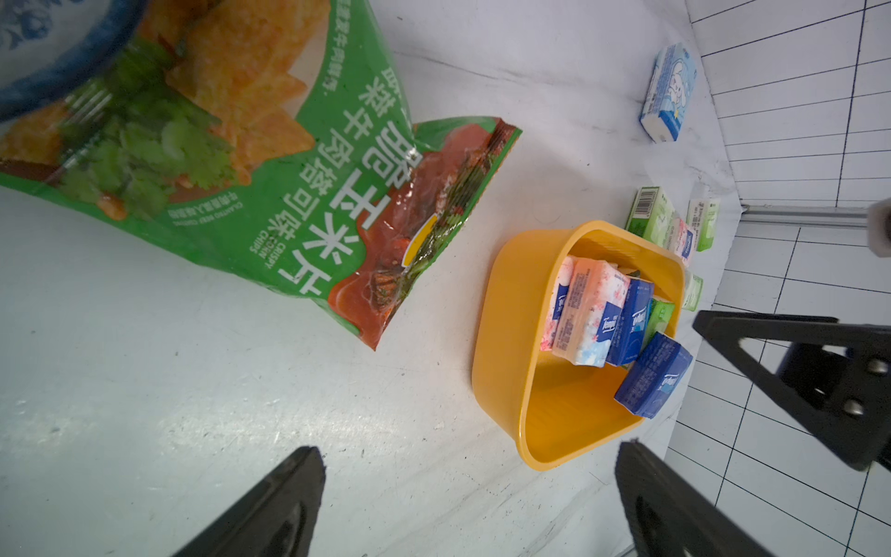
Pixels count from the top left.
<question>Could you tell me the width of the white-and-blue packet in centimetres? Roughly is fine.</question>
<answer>5 cm.</answer>
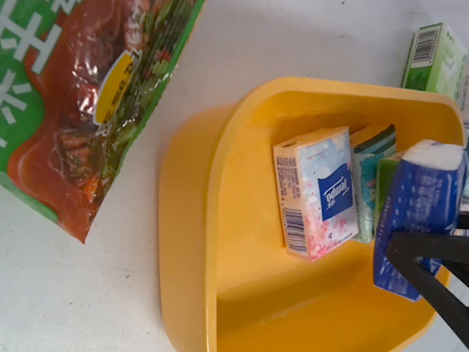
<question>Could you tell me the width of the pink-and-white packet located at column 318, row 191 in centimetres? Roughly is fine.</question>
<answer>5 cm.</answer>
